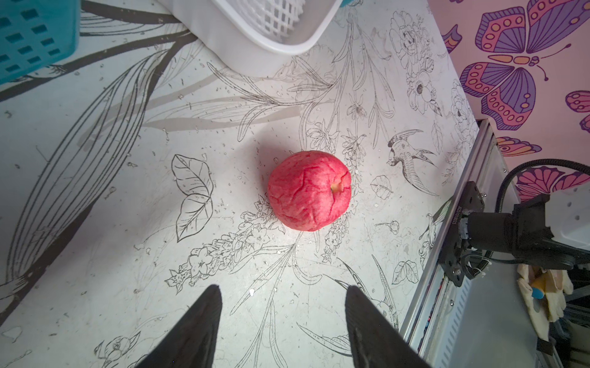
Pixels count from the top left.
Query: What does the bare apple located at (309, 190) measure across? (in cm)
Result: Approx. 7.3 cm
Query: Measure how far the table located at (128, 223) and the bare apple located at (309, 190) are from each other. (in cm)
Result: Approx. 13.5 cm
